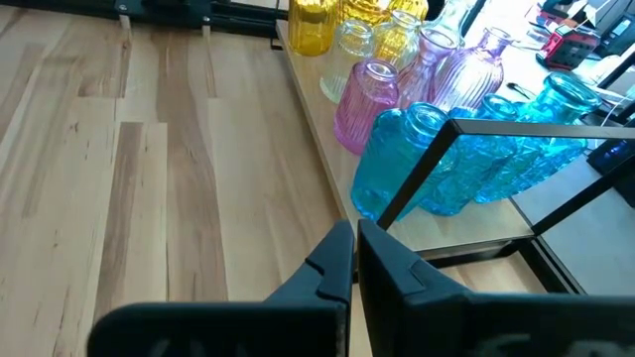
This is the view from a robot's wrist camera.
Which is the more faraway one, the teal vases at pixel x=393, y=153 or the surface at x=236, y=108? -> surface at x=236, y=108
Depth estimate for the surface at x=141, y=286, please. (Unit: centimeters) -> 24
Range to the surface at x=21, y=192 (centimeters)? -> 26
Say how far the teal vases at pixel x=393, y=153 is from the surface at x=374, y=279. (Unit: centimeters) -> 17
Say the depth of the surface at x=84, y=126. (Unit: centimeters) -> 32
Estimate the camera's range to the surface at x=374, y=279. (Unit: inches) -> 3
